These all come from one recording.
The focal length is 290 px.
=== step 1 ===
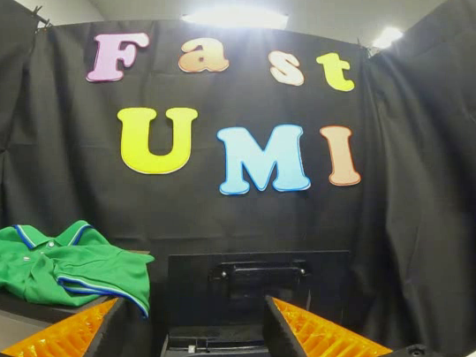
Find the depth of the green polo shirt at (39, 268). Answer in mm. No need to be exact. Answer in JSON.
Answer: {"answer_mm": 247}
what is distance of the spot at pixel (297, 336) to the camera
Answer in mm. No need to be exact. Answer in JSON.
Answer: {"answer_mm": 105}
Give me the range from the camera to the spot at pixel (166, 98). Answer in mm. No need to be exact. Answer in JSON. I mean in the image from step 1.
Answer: {"answer_mm": 1168}
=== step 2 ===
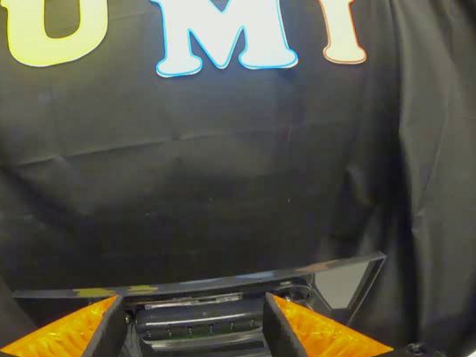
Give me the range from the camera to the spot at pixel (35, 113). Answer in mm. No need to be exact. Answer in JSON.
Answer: {"answer_mm": 596}
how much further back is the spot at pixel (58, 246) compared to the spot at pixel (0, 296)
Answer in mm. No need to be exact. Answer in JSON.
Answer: {"answer_mm": 531}
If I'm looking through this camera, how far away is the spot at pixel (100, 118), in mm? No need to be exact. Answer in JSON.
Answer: {"answer_mm": 660}
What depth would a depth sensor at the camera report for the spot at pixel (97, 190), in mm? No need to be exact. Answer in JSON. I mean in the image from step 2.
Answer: {"answer_mm": 716}
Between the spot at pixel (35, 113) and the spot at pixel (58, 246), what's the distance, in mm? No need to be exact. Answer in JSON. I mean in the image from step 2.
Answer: {"answer_mm": 454}
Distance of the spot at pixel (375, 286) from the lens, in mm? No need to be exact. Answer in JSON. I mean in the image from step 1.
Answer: {"answer_mm": 1135}
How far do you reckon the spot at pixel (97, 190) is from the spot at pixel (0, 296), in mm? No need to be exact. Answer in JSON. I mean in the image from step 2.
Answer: {"answer_mm": 548}
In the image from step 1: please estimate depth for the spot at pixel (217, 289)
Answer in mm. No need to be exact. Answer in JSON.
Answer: {"answer_mm": 500}
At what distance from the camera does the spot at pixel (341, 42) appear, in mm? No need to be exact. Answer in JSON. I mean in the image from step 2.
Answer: {"answer_mm": 738}
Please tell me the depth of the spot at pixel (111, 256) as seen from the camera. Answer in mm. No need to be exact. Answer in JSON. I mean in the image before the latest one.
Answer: {"answer_mm": 386}
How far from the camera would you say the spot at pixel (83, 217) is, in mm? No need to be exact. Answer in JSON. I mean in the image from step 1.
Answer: {"answer_mm": 974}
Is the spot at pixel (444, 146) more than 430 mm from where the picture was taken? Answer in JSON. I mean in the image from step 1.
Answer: {"answer": true}
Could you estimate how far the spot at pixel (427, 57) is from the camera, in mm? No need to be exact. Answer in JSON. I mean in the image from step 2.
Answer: {"answer_mm": 680}
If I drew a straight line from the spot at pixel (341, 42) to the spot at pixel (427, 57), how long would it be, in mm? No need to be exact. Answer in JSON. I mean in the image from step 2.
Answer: {"answer_mm": 293}
